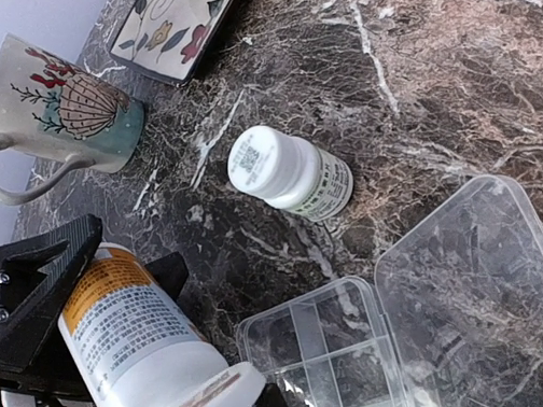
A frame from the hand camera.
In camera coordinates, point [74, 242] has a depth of 0.13 meters.
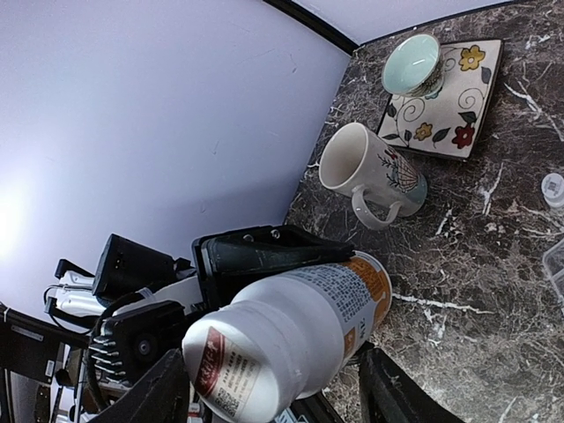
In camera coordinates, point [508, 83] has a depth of 0.30 meters.
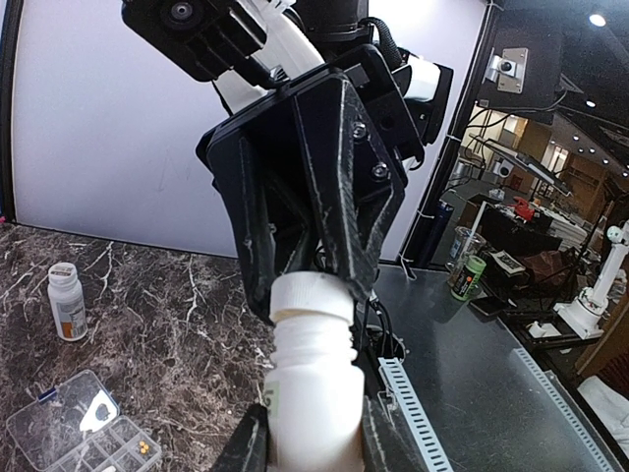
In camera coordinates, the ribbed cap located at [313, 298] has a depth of 0.09 meters.
